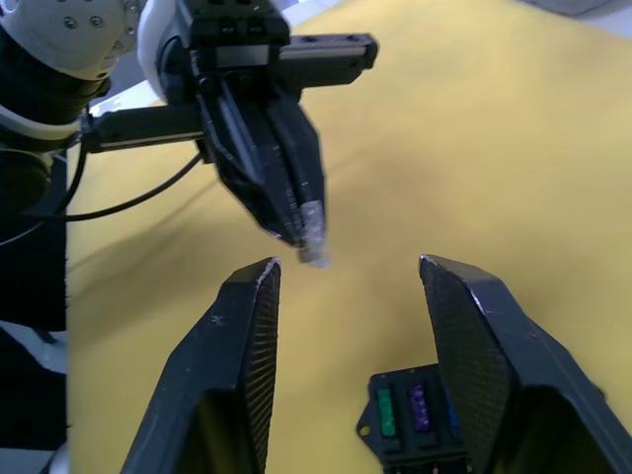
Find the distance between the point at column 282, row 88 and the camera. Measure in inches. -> Around 5.4in
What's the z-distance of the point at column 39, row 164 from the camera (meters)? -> Around 0.268m
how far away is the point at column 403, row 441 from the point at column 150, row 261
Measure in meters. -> Around 0.226m
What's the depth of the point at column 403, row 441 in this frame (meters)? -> Around 0.162m
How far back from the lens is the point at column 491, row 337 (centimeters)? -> Around 6.3cm
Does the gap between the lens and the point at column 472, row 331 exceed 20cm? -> No
